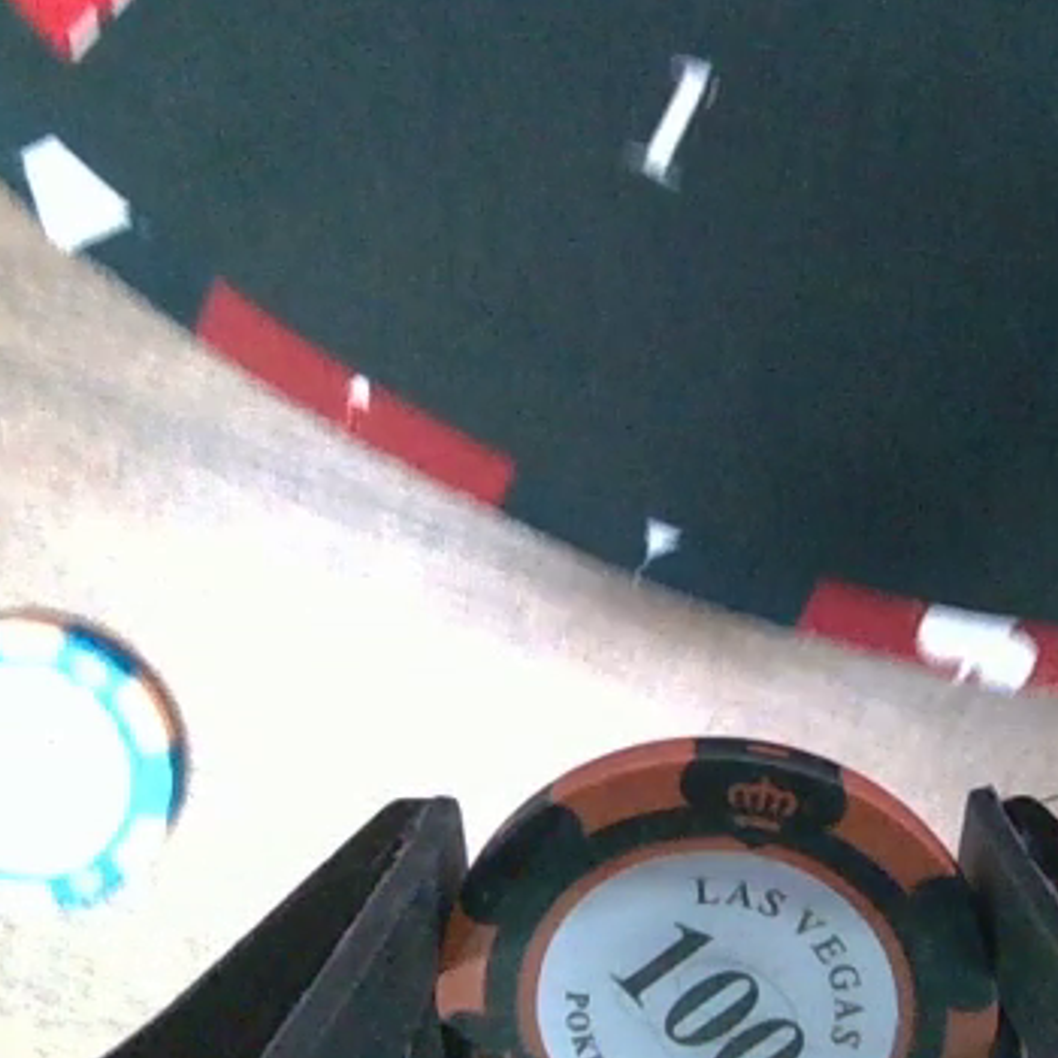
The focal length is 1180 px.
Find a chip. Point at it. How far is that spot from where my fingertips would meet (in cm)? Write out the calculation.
Where the fingertips would meet: at (711, 870), depth: about 9.5 cm
Chip: at (714, 956), depth: about 7.9 cm
Forward = object depth - fingertip depth = 7.9 - 9.5 = -1.6 cm
Right of the fingertips: about 0.0 cm
Down from the fingertips: about 0.0 cm
Distance = sqrt(forward^2 + right^2 + down^2) = sqrt((-1.6)^2 + 0.0^2 + 0.0^2) = 1.6 cm
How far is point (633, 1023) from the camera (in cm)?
8.0
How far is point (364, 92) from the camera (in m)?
0.145
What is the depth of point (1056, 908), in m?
0.070
